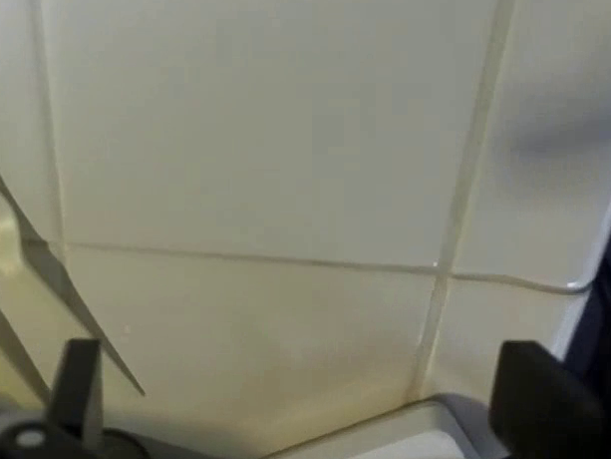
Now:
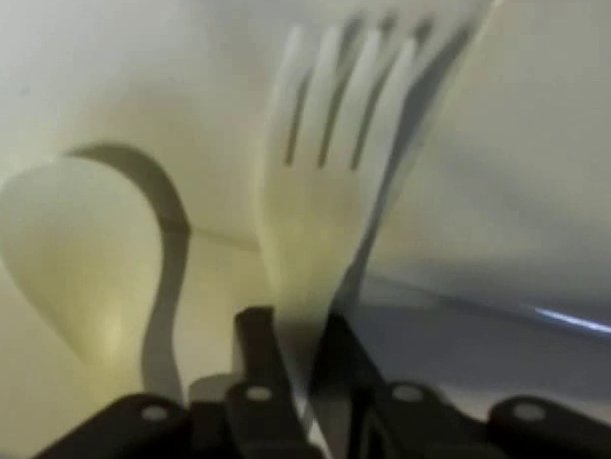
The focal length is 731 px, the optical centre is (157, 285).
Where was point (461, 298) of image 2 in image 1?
[114, 249]
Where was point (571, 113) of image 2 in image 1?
[110, 151]
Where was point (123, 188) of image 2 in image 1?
out of view
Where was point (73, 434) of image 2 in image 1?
on the gripper
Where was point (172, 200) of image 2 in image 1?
out of view
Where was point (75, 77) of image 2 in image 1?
out of view
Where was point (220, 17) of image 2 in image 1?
out of view
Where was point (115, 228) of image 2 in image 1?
out of view
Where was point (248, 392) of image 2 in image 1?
on the gripper
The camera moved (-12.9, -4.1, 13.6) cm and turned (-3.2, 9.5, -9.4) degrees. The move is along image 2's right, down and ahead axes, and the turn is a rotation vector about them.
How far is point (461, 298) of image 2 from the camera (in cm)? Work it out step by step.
Same point in image 1: (114, 249)
Lens distortion: small
Corrected for the turn = (114, 249) rotated by (3.2, -9.5, 9.4) degrees = (0, 190)
Disparity in x = 0 - 461 = -461 px
Pixels from centre = 0 - 157 = -157 px
Depth = (focal length * move right - pixels from centre * move ahead) / disparity = (731 * (-12.9) - (-157) * 13.6) / (-461) = (-9429.9 - (-2135.2)) / (-461) = -7294.7 / (-461) = 15.8 cm
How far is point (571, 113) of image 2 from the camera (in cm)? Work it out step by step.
Same point in image 1: (110, 151)
Lens distortion: small
Corrected for the turn = (110, 151) rotated by (3.2, -9.5, 9.4) degrees = (12, 89)
Disparity in x = 12 - 571 = -559 px
Pixels from centre = 12 - 157 = -145 px
Depth = (focal length * move right - pixels from centre * move ahead) / disparity = (731 * (-12.9) - (-145) * 13.6) / (-559) = (-9429.9 - (-1972)) / (-559) = -7457.9 / (-559) = 13.3 cm
